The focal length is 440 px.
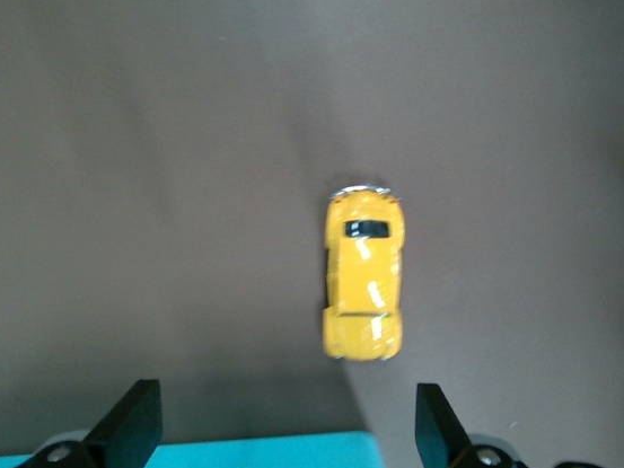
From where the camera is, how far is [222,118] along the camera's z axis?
0.885ft

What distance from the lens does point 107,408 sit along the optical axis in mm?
304

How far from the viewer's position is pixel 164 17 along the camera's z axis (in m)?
0.262

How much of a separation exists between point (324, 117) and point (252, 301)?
12.6 centimetres

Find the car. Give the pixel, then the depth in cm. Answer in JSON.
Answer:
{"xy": [363, 274], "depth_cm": 25.6}

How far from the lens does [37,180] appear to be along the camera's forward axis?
0.921ft

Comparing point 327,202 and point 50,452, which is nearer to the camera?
point 50,452

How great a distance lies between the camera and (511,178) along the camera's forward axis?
26.8 centimetres

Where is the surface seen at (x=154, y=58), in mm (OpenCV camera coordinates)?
(-96, -107, 266)

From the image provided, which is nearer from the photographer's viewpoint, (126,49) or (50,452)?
(50,452)

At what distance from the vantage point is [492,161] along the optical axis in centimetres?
26.7

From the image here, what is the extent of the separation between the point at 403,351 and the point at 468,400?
0.058 metres

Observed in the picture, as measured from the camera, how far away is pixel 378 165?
0.889 ft

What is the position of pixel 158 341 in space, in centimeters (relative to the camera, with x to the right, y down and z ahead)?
(-10.3, 7.2, 29.4)

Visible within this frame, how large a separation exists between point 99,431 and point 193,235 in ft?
0.572

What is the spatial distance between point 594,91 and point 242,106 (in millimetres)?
214

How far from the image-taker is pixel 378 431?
0.982 ft

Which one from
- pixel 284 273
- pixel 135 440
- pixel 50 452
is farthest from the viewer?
pixel 284 273
